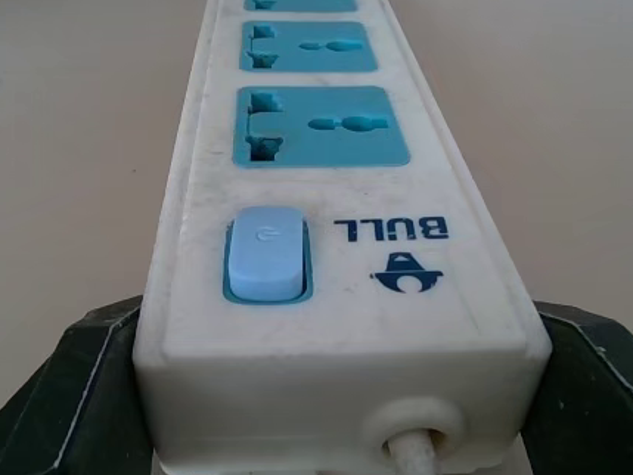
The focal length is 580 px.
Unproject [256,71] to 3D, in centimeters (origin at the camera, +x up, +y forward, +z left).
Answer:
(3.7, 13.2, 1.4)

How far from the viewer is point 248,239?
8.4 centimetres

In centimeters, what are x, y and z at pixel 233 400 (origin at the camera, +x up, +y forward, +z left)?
(-2.2, 7.7, 1.1)

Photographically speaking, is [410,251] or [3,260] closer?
[410,251]

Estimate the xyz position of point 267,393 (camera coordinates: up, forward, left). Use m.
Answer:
(-0.021, 0.077, 0.007)

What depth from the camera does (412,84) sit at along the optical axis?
129 mm

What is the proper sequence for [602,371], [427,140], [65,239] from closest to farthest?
[602,371] → [427,140] → [65,239]

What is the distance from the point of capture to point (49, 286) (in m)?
0.13

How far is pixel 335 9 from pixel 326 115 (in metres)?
0.06

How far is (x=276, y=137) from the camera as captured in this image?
112mm

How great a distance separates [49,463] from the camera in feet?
0.18

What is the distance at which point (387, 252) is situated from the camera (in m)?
0.09

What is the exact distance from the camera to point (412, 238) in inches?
3.58

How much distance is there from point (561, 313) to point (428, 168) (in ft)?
0.11

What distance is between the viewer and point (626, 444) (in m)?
0.07

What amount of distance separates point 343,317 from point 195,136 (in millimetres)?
52

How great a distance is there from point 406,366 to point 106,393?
37 mm

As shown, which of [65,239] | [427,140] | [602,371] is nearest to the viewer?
[602,371]

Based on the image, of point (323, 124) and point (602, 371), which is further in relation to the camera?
point (323, 124)

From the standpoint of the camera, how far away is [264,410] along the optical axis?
7.8cm

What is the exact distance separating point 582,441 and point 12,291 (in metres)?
0.12

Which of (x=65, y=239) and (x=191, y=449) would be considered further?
(x=65, y=239)

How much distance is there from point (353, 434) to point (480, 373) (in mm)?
19
